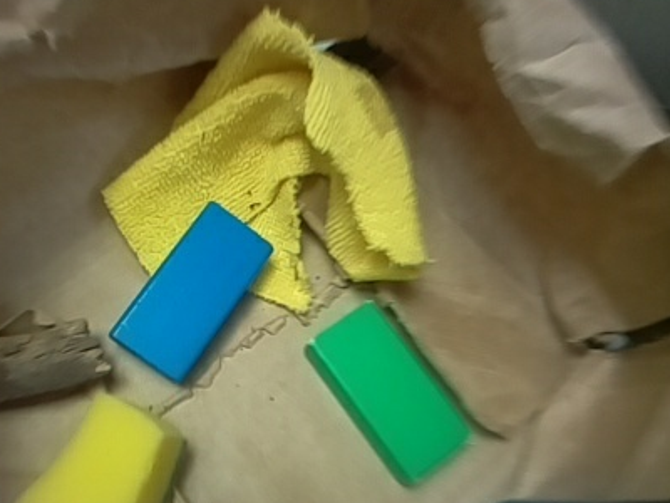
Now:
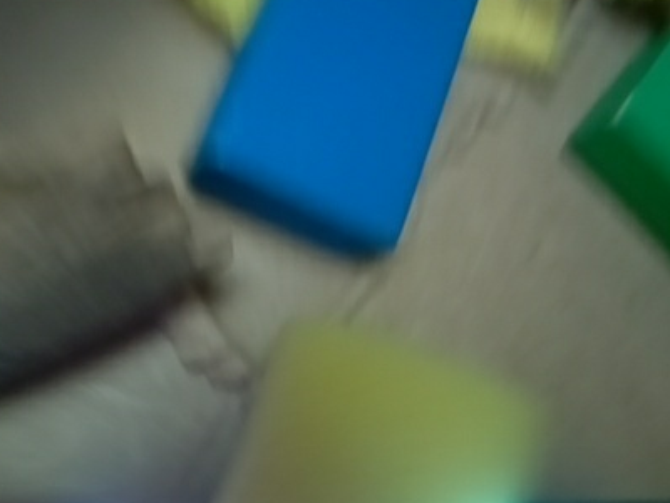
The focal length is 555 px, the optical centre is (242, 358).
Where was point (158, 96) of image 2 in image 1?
[114, 298]
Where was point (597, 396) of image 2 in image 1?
[287, 472]
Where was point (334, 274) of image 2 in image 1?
[168, 387]
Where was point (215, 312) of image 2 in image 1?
[109, 391]
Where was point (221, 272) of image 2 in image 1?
[119, 376]
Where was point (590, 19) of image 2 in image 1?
[340, 288]
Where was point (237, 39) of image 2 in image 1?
[151, 275]
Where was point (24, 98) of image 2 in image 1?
[60, 290]
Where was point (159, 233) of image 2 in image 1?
[87, 357]
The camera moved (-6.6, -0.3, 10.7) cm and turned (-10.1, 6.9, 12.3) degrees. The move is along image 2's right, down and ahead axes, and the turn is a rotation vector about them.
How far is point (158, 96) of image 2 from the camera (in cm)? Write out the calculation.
Same point in image 1: (114, 298)
Lens distortion: small
Without the rotation = (114, 298) rotated by (10.1, -6.9, -12.3) degrees = (15, 231)
Shift in x = 15 − 158 = -143 px
Pixels from centre = 15 − 242 = -227 px
Depth = (focal length × move right − pixels from centre × move ahead) ÷ shift = (555 × (-6.6) − (-227) × 10.7) ÷ (-143) = (-3663 − (-2428.9)) ÷ (-143) = -1234.1 ÷ (-143) = 8.6 cm
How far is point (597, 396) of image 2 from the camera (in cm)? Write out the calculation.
Same point in image 1: (287, 472)
Lens distortion: too large to triangulate
Estimated depth ≈ 9.4 cm
